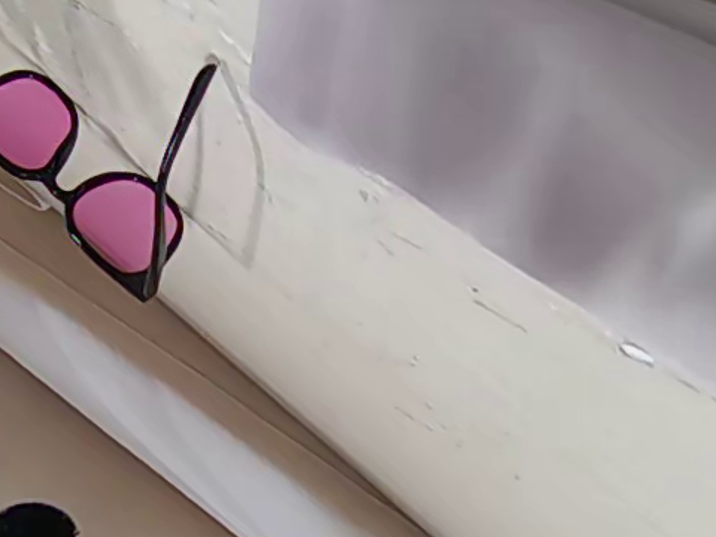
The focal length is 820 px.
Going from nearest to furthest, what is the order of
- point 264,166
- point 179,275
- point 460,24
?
point 460,24 → point 264,166 → point 179,275

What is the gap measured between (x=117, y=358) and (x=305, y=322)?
174 mm

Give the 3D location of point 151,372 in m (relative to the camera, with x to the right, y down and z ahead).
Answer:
(-0.132, 0.065, 0.505)

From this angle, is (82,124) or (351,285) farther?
(82,124)

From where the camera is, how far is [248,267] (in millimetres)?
398

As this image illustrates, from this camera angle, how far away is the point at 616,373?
23.8 centimetres

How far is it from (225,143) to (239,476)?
0.234m

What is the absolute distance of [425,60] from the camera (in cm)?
15.9

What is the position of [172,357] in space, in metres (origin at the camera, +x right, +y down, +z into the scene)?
(-0.121, 0.056, 0.514)

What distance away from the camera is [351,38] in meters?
0.162

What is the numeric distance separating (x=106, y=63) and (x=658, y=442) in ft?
0.844

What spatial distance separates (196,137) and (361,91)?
0.180 meters

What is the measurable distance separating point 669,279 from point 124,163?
0.307 metres

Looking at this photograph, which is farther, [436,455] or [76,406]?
[76,406]

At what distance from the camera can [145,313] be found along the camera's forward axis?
531 millimetres

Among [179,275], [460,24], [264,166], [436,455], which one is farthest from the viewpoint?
[179,275]

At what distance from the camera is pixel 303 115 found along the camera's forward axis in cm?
18.5

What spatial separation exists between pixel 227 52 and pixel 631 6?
153mm

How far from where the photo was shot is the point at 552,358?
25.5 centimetres

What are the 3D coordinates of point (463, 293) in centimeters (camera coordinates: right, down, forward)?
(3.1, 0.8, 26.6)

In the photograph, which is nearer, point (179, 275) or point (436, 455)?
point (436, 455)

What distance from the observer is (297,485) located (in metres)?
0.479

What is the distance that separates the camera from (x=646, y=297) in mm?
206
